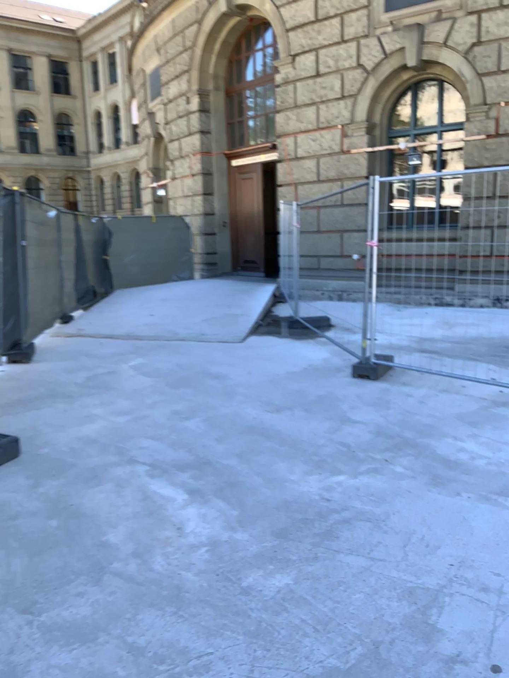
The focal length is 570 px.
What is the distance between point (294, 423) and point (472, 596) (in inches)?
86.4

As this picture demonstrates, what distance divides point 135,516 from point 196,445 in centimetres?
104

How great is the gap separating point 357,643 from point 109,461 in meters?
2.11

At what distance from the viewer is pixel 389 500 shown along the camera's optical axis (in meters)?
3.05

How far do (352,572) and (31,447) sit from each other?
7.98 ft

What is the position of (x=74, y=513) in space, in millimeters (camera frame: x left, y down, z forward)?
(936, 914, 2928)

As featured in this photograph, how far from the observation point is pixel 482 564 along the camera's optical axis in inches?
96.3

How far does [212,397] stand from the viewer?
5.00 metres

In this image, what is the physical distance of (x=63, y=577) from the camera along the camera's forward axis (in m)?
2.38

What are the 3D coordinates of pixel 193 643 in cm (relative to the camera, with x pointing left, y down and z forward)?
(22, 107, 199)

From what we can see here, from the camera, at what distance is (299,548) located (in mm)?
2586

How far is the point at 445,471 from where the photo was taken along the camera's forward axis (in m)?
3.43

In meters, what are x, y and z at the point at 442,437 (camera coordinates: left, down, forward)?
(-1.32, 0.71, 4.01)

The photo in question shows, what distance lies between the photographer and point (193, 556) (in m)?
2.53

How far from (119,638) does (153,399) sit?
117 inches

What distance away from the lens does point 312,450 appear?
3.80 meters

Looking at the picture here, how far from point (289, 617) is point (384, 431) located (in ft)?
7.25

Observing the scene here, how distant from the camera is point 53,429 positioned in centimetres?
422
